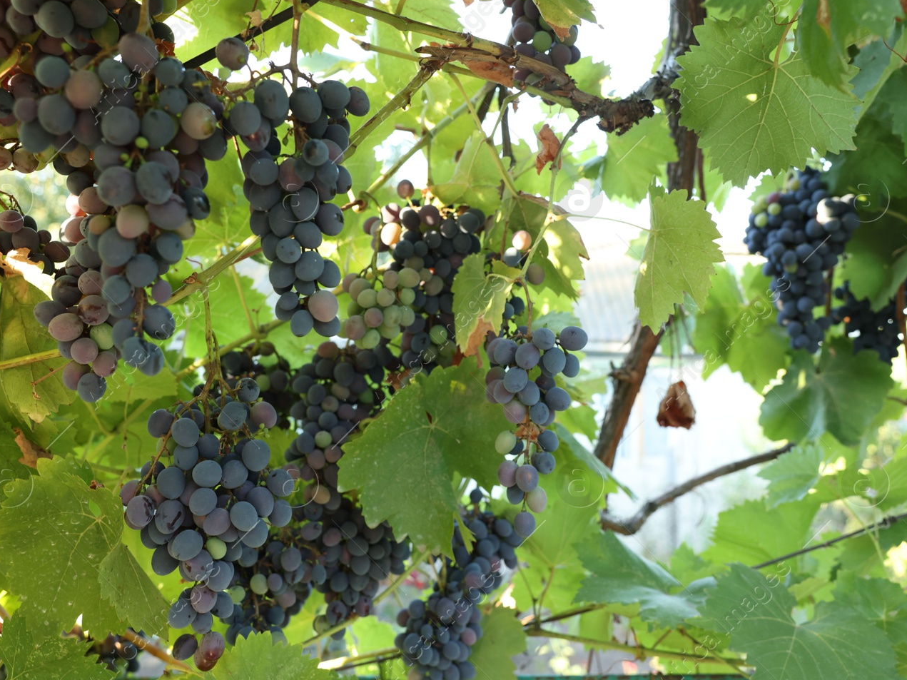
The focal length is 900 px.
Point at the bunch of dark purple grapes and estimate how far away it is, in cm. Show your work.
Position in the image: (127, 195)
Endpoints: (100, 397), (144, 37)
Span in the image = sqrt((144 - 100)**2 + (397 - 37)**2) = 363 px
Real span ~ 18.0 cm
Depth = focal length * real span / span in the image = 900 * 18.0 / 363 = 44.6 cm
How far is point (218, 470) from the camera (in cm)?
53.9
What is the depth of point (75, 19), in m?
0.46
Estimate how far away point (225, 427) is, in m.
0.56
